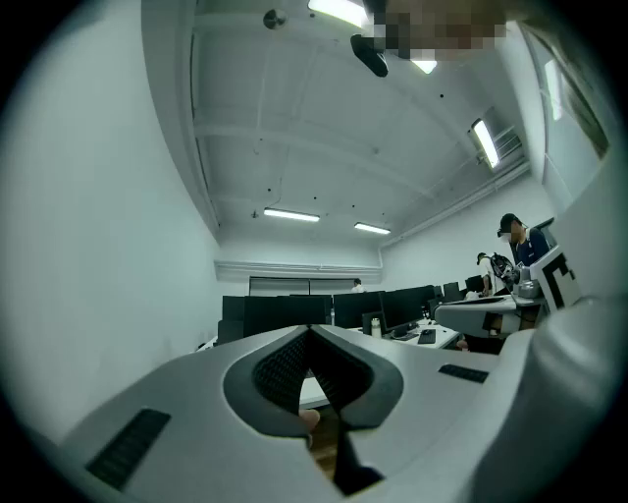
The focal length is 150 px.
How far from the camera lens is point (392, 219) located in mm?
4408

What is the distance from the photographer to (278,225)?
4294mm

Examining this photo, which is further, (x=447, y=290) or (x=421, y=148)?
(x=421, y=148)

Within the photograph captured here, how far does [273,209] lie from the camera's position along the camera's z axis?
2.877 m

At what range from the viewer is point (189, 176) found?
188.1 centimetres

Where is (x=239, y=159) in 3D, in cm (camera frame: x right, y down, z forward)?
(-135.3, -171.5, 232.3)

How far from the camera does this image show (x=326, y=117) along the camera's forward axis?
177.1cm

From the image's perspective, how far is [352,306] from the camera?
59.54 inches

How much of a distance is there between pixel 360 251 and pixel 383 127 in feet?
12.578

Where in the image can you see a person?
(518,241)

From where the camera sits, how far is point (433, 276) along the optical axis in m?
3.439

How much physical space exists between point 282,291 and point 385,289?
3.525 metres

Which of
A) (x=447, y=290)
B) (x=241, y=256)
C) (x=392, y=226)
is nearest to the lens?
(x=447, y=290)

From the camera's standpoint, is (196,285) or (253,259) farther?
(253,259)

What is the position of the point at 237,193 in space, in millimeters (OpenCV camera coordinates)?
(-1718, -1354, 3054)

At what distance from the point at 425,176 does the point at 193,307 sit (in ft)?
17.488

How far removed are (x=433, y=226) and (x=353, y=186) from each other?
8.921 feet

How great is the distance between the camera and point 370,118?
174.7cm
